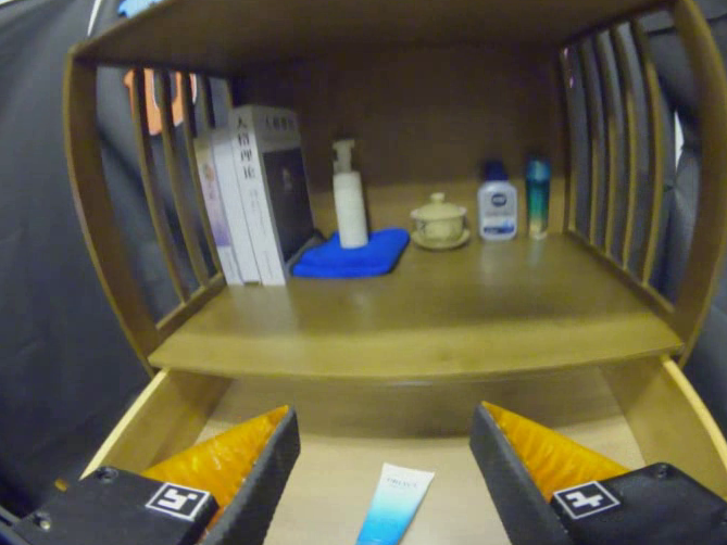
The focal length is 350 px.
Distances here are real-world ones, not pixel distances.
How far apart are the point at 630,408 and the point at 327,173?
0.554 m

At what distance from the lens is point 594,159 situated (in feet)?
1.163

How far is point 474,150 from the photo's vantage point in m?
0.479

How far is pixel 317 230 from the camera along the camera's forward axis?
57.8cm

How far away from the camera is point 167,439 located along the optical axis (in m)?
0.286

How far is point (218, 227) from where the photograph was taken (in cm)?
44.0

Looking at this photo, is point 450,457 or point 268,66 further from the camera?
point 268,66

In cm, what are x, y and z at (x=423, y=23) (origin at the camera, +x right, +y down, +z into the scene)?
(6.3, -34.6, 31.0)

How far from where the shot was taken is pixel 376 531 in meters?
0.215

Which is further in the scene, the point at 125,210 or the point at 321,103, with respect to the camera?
the point at 125,210

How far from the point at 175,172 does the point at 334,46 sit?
11.43 inches

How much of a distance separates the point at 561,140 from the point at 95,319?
139.4 centimetres

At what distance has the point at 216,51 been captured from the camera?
1.040 feet

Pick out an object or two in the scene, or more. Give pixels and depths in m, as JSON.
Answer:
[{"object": "worktop", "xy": [435, 319], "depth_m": 0.329}, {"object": "blue-and-white tube", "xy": [392, 512], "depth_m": 0.232}, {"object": "white pump bottle", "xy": [349, 194], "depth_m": 0.507}, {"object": "saucer", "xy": [440, 246], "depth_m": 0.485}, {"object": "slim teal bottle", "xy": [538, 194], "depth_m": 0.469}, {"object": "folded blue cloth", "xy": [350, 254], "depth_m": 0.475}]

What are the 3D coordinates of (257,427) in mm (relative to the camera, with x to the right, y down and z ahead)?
(-45, 73, 127)

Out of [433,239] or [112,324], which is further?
[112,324]

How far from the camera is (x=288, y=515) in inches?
9.49

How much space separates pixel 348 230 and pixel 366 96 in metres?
0.243
